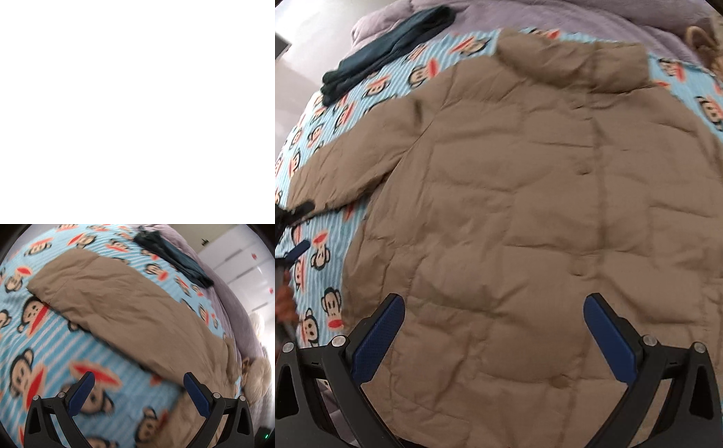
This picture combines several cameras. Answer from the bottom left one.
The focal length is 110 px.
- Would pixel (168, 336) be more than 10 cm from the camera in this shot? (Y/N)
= Y
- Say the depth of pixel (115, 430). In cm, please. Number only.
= 11.3
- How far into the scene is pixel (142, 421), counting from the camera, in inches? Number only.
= 5.4
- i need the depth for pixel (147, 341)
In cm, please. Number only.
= 15.4
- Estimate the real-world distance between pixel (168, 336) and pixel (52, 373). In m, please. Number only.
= 0.181
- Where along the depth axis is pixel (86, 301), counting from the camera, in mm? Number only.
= 132
